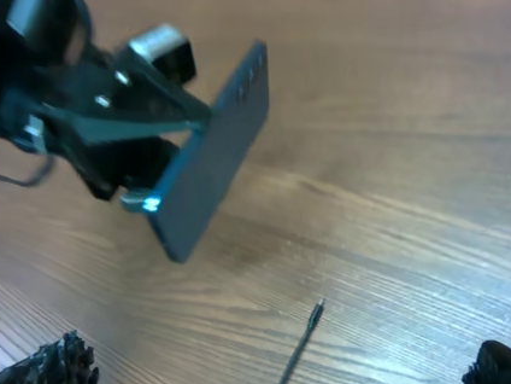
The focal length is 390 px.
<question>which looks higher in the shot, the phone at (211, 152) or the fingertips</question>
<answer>The phone at (211, 152)</answer>
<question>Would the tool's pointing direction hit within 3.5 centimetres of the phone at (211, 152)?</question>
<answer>No</answer>
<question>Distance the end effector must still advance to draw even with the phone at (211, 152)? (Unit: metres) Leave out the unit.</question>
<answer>0.171</answer>
